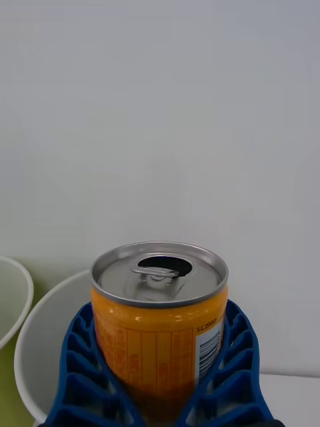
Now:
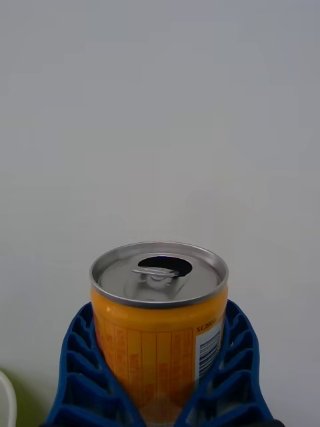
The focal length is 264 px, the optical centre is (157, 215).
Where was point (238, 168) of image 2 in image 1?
[198, 113]
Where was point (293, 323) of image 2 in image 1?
[225, 222]
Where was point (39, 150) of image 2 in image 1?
[52, 86]
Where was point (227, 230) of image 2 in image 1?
[187, 156]
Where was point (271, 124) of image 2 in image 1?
[221, 84]
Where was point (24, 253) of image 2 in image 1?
[35, 168]
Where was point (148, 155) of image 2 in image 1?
[137, 98]
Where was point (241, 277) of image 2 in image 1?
[194, 189]
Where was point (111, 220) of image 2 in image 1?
[107, 145]
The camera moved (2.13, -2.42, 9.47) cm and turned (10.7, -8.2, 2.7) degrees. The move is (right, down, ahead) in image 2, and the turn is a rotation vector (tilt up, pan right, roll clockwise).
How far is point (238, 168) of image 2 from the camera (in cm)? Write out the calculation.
Match in image 1: (198, 113)
Lens distortion: small
Corrected for the turn = (198, 113) rotated by (-10.7, 8.2, -2.7) degrees = (231, 162)
Disparity in x = 231 - 238 = -7 px, too small to triangulate
Estimated depth: about 18.4 cm
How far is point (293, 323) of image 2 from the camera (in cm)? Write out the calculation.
Match in image 1: (225, 222)
Lens distortion: small
Corrected for the turn = (225, 222) rotated by (-10.7, 8.2, -2.7) degrees = (271, 269)
Disparity in y = 269 - 323 = -54 px
Pixels from centre = 269 - 215 = 54 px
Depth = (focal length * move down - pixels from centre * move ahead) / disparity = (264 * (-2.42) - 54 * 9.47) / (-54) = (-638.88 - 511.38) / (-54) = -1150.26 / (-54) = 21.3 cm
